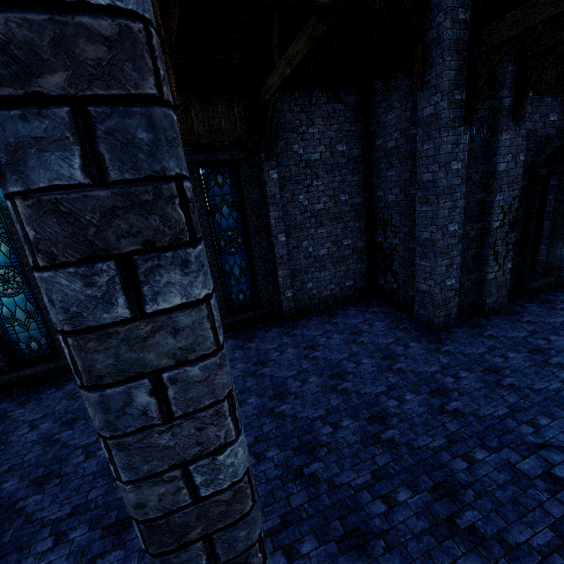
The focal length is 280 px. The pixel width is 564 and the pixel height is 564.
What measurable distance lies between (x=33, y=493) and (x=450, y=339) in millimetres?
9443

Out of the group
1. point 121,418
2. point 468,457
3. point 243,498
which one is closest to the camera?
point 121,418

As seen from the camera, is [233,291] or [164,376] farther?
[233,291]

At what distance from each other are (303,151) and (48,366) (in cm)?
972

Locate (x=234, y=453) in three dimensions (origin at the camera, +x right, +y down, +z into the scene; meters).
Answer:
(-0.19, 0.71, 1.16)

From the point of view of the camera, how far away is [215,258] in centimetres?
890

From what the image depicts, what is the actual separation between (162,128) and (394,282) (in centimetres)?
978

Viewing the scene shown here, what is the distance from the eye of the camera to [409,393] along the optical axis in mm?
5910

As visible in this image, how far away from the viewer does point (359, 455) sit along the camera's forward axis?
4.71 metres

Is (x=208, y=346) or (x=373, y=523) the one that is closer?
(x=208, y=346)

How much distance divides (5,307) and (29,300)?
563 mm

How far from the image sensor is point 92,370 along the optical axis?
35.5 inches

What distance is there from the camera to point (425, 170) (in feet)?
23.5

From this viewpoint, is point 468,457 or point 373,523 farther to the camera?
point 468,457

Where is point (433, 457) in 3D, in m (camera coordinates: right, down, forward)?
(2.42, 2.81, 4.51)

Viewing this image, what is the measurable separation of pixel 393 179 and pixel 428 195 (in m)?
1.73

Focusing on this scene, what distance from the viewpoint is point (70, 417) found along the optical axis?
21.5ft

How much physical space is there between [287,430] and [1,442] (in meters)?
6.19

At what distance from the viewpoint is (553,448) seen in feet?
14.5

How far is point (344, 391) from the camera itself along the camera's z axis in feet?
20.4

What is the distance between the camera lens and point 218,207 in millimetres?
8797

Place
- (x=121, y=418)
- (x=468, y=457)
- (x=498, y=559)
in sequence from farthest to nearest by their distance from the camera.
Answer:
(x=468, y=457)
(x=498, y=559)
(x=121, y=418)

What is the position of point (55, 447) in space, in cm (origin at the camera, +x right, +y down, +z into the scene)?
(-459, 336, 573)
